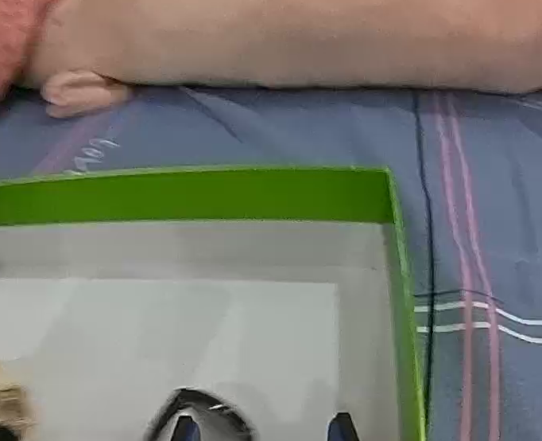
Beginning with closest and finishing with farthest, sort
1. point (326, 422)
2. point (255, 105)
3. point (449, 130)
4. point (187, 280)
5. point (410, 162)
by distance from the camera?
point (326, 422)
point (187, 280)
point (410, 162)
point (449, 130)
point (255, 105)

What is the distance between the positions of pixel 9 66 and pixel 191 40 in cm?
20.9

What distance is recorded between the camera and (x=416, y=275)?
0.904ft

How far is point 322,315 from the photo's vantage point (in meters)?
0.260

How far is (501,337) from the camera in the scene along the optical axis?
0.779 feet

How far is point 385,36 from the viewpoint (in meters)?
0.398

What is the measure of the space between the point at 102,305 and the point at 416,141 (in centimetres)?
27.5

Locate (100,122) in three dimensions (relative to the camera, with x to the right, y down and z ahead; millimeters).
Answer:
(-166, -101, 459)

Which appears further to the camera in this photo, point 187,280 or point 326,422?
point 187,280

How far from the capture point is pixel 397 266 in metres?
0.199

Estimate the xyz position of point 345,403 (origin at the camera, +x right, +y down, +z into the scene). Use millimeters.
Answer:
(36, 86, 218)

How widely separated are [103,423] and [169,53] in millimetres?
347

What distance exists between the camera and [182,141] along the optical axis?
41.3 cm

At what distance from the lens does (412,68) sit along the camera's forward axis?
419mm

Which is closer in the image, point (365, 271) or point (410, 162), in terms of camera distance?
point (365, 271)

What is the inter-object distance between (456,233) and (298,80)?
0.726ft

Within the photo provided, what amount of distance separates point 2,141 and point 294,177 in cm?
36.5

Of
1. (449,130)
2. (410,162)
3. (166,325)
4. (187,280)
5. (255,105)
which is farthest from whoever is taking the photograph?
(255,105)

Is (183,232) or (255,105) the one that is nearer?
(183,232)

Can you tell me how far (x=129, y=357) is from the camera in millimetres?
248

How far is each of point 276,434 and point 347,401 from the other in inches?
1.48

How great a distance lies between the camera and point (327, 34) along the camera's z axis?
0.404m

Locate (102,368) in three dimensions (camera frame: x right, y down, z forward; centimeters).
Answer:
(-9.1, 7.7, 24.3)
